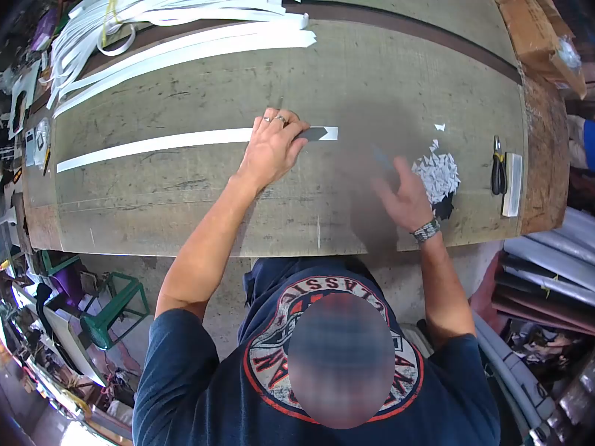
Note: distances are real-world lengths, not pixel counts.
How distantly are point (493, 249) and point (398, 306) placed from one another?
3.244 feet

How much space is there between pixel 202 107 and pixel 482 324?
216.1cm

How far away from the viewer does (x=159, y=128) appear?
0.382m

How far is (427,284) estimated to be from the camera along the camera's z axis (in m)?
0.340

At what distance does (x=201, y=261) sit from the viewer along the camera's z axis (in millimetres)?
315

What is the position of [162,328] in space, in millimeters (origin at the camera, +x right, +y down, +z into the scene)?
(-178, 139, 240)

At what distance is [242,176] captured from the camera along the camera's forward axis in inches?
13.97

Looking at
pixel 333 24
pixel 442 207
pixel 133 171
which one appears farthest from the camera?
pixel 442 207

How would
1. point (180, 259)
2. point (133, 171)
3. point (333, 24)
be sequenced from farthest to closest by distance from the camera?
point (133, 171), point (333, 24), point (180, 259)

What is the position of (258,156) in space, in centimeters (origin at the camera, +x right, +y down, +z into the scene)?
(-6.2, -10.4, 34.6)

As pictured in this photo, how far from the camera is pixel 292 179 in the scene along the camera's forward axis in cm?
42.7

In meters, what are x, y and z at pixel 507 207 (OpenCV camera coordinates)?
(0.586, -0.042, 0.434)

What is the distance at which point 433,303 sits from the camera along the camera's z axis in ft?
1.068

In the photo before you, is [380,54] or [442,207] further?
[442,207]

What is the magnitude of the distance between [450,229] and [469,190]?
0.370 feet

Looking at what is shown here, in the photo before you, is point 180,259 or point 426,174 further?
point 426,174

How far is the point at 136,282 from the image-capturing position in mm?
1347

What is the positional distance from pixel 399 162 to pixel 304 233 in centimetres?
22.7

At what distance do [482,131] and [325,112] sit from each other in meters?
0.421

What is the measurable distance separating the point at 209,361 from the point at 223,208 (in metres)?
0.220

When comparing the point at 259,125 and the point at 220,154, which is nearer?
the point at 259,125

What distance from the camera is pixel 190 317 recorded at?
0.279 m

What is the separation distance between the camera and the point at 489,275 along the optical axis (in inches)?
58.02
